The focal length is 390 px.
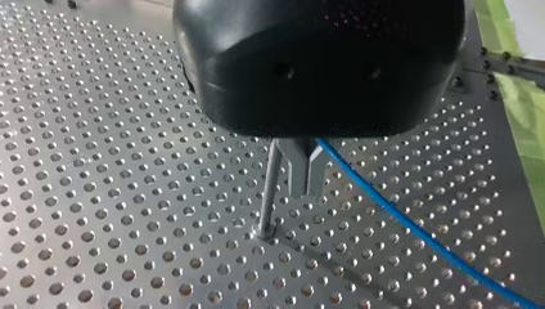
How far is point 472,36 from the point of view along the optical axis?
1.703 feet

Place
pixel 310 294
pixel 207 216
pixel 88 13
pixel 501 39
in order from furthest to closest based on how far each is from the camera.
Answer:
pixel 501 39 > pixel 88 13 > pixel 207 216 > pixel 310 294

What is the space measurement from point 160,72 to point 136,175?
134 millimetres

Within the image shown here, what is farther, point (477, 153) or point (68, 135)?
point (477, 153)

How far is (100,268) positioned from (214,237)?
0.08 m

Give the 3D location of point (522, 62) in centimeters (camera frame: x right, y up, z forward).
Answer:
(30.9, 13.1, 49.3)

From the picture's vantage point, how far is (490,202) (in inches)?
13.41

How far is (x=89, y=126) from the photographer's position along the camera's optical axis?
34.7 centimetres

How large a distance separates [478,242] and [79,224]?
1.013ft

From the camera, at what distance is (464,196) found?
34.4 cm

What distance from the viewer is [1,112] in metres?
0.34

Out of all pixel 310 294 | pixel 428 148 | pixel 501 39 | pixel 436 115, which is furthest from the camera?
pixel 501 39

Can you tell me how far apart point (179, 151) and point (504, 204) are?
0.29 m

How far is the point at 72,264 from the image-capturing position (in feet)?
0.89

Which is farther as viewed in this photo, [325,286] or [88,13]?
[88,13]

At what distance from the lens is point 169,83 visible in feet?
1.29

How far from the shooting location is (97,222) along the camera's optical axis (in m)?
0.29

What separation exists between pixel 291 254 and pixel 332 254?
3.1 centimetres

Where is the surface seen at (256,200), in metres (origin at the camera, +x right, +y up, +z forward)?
(-0.017, -0.027, 0.316)

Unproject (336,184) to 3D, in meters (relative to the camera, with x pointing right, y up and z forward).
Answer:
(0.051, -0.015, 0.335)

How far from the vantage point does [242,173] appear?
336mm

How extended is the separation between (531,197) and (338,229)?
0.605ft

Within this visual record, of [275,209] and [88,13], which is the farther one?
[88,13]
